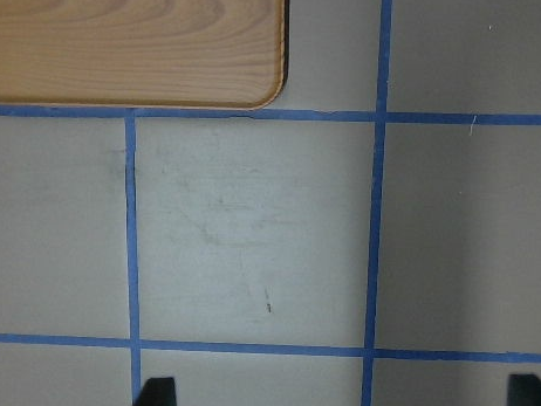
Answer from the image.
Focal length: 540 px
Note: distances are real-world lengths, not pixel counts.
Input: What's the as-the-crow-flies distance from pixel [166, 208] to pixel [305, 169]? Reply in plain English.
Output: The Euclidean distance from pixel [166, 208] to pixel [305, 169] measures 14.3 centimeters.
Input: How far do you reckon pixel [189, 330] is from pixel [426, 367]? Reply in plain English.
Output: From pixel [189, 330] to pixel [426, 367] it is 24.6 centimeters.
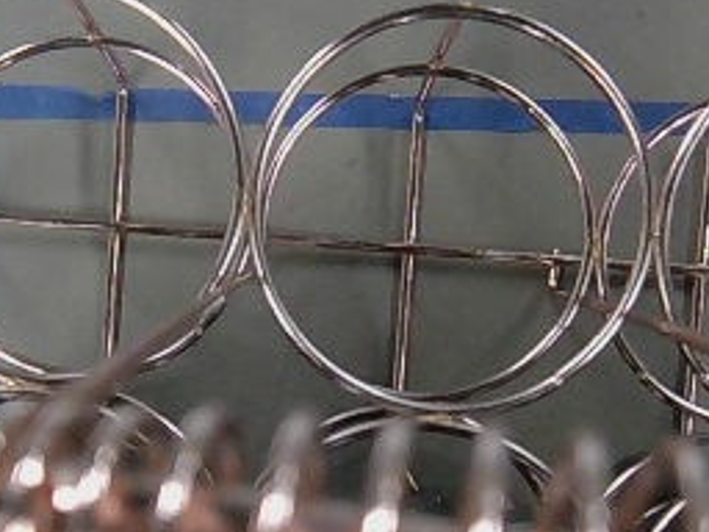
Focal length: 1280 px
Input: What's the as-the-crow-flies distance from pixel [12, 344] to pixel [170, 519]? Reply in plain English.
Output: The Euclidean distance from pixel [12, 344] to pixel [170, 519] measures 30.6 centimeters.
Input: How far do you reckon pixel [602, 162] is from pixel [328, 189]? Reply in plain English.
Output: From pixel [602, 162] to pixel [328, 189] it is 8.3 centimeters.
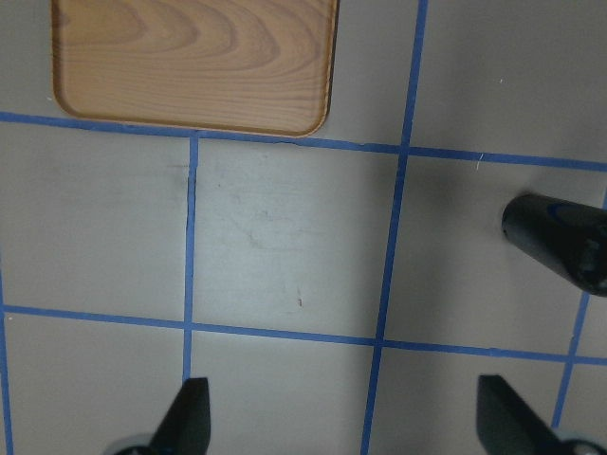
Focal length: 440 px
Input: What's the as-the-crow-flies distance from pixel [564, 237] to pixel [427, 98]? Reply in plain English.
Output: The Euclidean distance from pixel [564, 237] to pixel [427, 98] measures 20.6 centimeters.
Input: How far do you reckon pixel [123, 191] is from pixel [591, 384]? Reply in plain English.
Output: From pixel [123, 191] to pixel [591, 384] it is 62.7 centimeters.
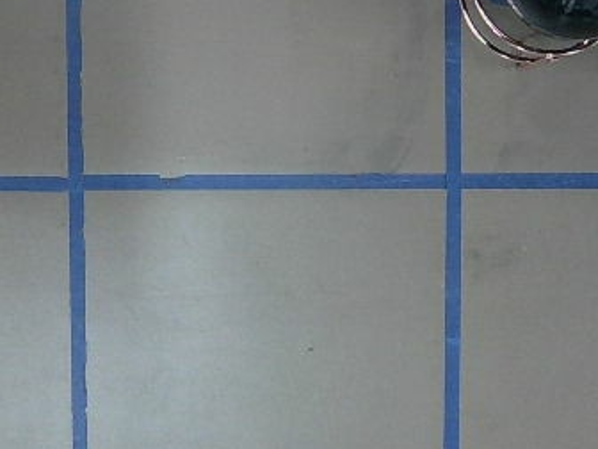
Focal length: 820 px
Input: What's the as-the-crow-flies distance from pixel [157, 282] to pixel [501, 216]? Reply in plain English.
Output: The Euclidean distance from pixel [157, 282] to pixel [501, 216] measures 22.7 centimeters.
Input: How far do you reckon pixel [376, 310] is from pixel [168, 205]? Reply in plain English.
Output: From pixel [376, 310] to pixel [168, 205] it is 15.1 centimeters.
